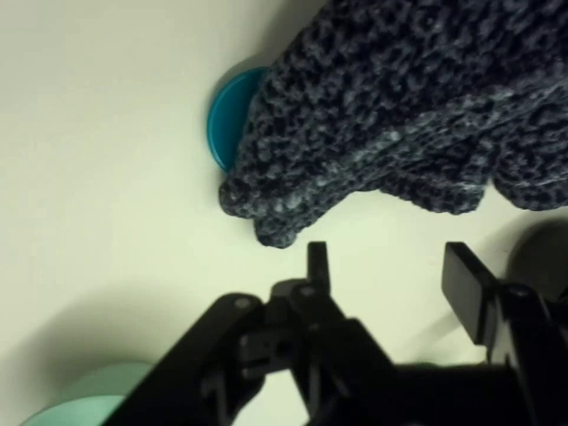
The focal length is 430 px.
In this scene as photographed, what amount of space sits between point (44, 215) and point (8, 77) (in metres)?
0.110

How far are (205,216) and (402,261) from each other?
0.195 metres

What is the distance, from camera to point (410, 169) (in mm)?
326

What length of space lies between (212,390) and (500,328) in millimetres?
70

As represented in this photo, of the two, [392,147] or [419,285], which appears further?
[419,285]

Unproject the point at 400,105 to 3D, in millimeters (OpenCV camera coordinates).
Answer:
(71, -66, 263)

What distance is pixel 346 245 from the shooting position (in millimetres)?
408

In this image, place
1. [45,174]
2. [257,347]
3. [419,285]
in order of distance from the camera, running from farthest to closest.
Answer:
[419,285]
[45,174]
[257,347]

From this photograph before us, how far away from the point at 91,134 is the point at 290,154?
0.164 meters

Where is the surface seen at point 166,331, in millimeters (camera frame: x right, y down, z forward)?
(-113, 115, 424)

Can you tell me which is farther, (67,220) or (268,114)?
(67,220)

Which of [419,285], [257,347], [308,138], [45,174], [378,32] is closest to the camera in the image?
[257,347]

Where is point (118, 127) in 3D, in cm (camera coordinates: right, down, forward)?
(-13.0, -6.7, 34.9)

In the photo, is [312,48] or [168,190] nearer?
[312,48]

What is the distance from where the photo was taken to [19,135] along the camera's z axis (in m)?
0.346

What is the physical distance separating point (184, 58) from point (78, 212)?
157 mm

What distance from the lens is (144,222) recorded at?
380 mm

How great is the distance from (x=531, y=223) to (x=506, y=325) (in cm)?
38.1

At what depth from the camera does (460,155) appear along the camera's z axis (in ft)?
0.990

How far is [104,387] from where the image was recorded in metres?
0.388

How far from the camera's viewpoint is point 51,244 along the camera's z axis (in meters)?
0.382

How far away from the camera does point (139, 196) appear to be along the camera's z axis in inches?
14.60

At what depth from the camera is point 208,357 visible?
0.320 ft
